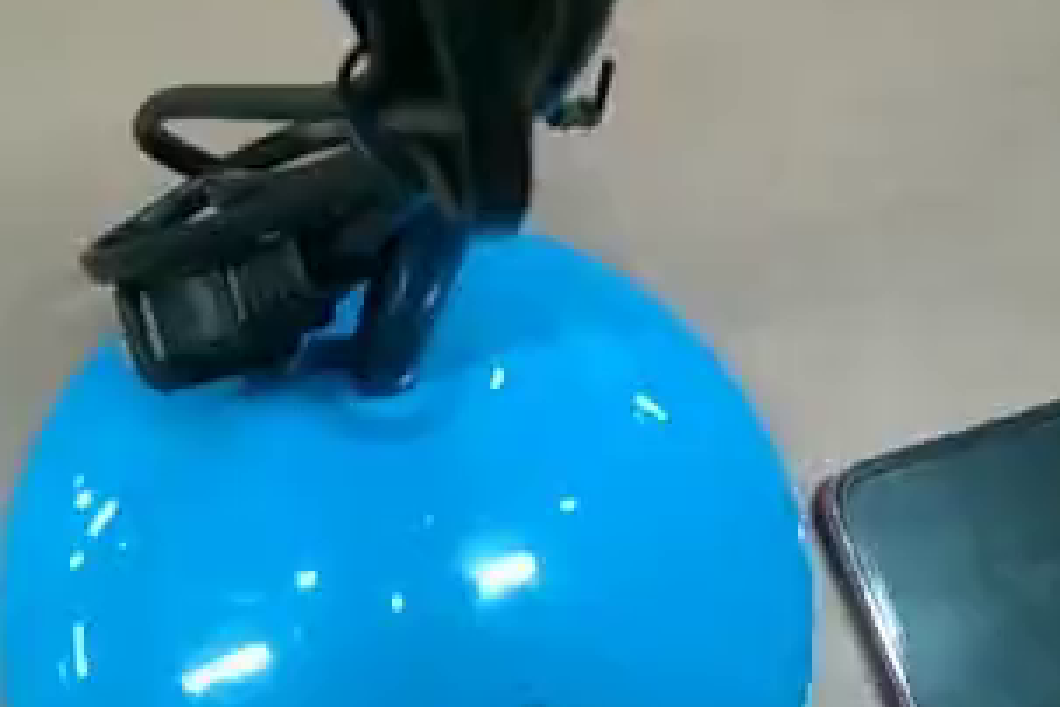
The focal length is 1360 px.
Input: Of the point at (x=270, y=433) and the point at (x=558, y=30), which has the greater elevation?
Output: The point at (x=558, y=30).
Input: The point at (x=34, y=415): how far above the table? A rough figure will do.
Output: Approximately 0 cm.
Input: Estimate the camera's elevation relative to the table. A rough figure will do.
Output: Approximately 24 cm.
